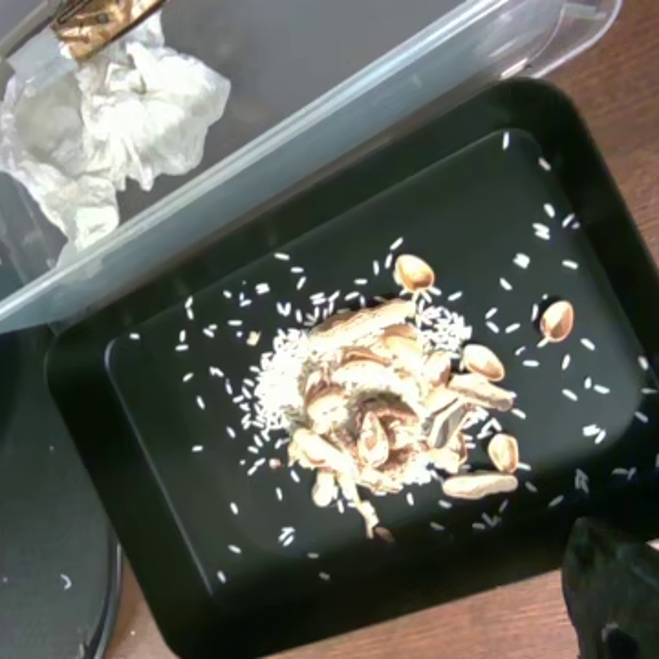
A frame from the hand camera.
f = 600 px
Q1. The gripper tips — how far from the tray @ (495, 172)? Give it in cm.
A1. 22.8

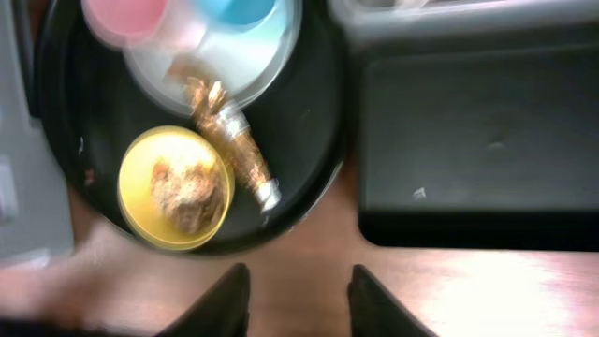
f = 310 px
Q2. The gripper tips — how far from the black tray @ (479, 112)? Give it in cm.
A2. 27.8

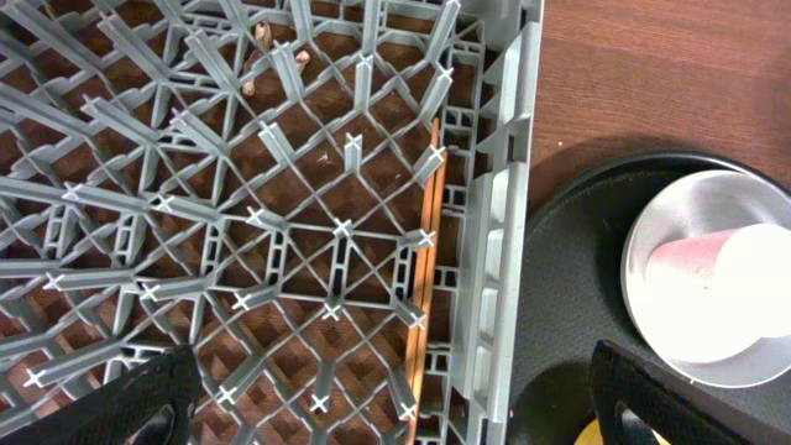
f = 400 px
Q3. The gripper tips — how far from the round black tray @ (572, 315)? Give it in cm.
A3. 30.2

